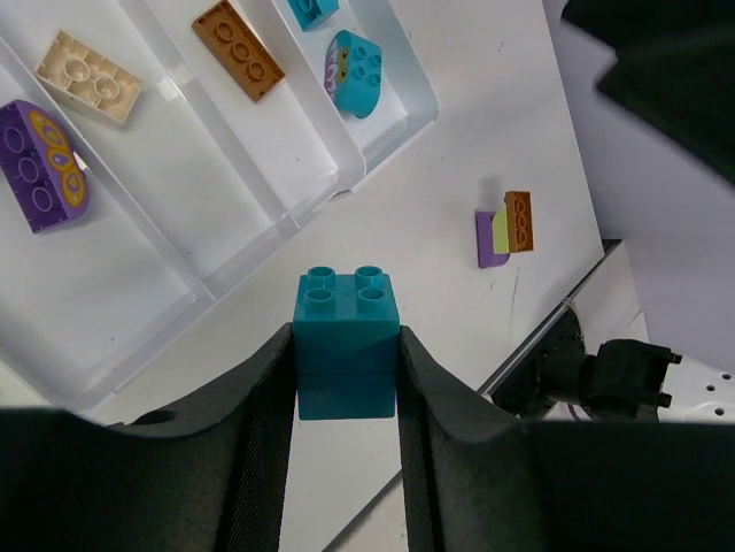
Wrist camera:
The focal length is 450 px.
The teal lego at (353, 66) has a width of 4.7 centimeters.
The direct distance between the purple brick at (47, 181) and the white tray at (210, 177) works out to 10.3 centimeters.
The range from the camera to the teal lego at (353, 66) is 35.0 centimeters.
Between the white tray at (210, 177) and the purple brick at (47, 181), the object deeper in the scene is the white tray.
